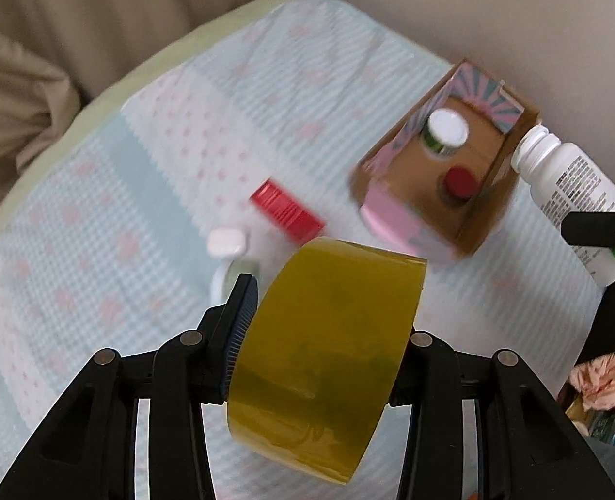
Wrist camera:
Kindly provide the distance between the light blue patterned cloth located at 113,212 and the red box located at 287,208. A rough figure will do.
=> Just about 32 centimeters.
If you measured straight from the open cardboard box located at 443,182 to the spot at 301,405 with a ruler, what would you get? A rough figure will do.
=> I get 45 centimeters.
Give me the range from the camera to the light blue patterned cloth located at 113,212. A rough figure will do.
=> Somewhere near 44 centimeters.
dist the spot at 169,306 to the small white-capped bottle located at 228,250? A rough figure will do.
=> Best guess: 12 centimeters.
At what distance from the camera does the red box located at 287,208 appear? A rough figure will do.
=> The red box located at 287,208 sits about 41 centimeters away.
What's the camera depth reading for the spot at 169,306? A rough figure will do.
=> The camera is 40 centimeters from the spot at 169,306.
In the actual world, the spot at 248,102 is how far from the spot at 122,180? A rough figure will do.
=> The distance is about 28 centimeters.
